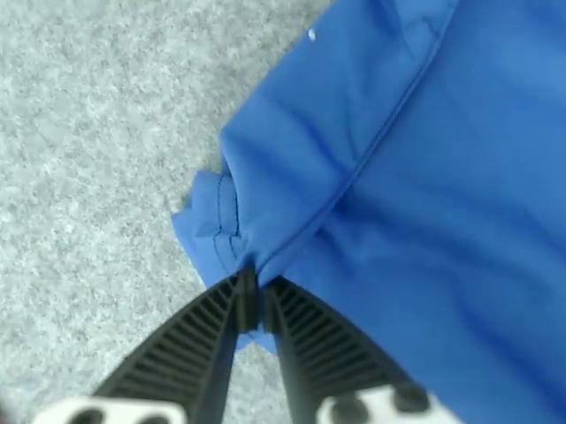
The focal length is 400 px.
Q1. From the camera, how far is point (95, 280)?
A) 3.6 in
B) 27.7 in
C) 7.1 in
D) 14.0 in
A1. C

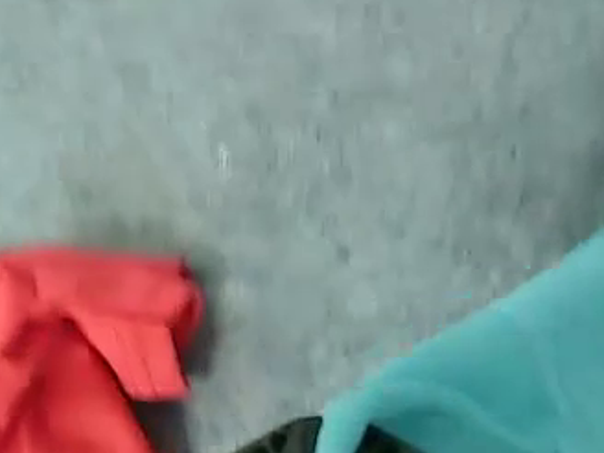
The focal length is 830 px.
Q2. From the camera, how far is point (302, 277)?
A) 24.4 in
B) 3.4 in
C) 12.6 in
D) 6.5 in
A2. C

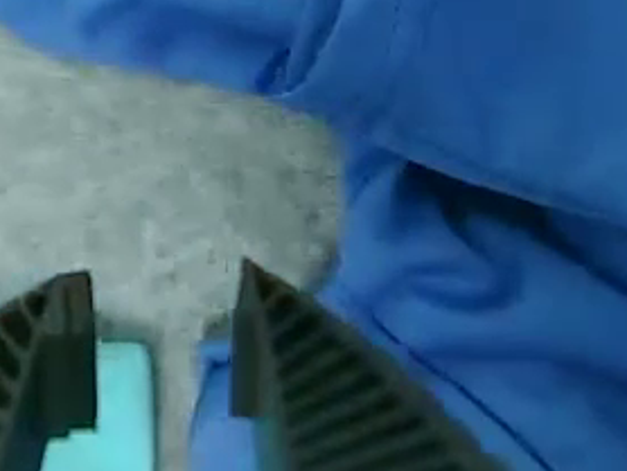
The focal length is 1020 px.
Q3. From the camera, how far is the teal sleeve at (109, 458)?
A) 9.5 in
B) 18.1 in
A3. A

